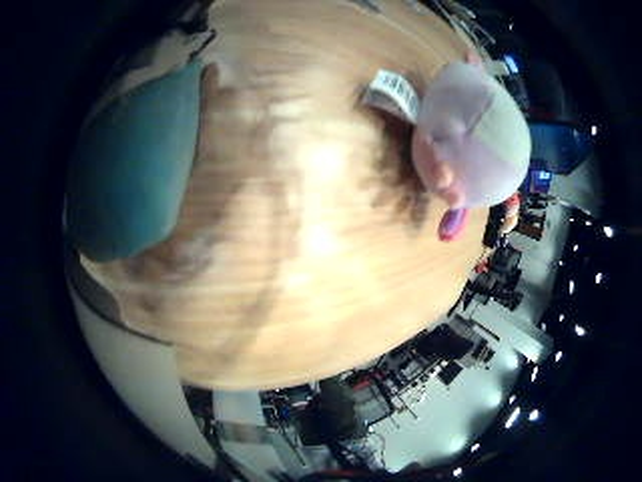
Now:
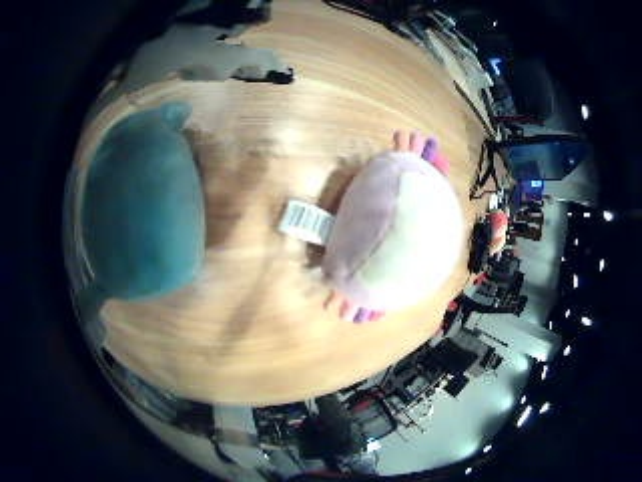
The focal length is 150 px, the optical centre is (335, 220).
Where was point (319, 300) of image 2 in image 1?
[386, 216]
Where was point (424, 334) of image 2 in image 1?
[452, 300]
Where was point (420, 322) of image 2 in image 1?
[452, 282]
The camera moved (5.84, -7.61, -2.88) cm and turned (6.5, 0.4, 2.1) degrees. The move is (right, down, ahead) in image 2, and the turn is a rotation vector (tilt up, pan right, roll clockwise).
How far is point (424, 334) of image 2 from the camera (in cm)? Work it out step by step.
In image 1: (452, 300)
Lens distortion: too large to triangulate
Depth: about 28.7 cm
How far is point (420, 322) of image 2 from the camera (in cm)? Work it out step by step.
In image 1: (452, 282)
Lens distortion: too large to triangulate
Depth: about 25.7 cm
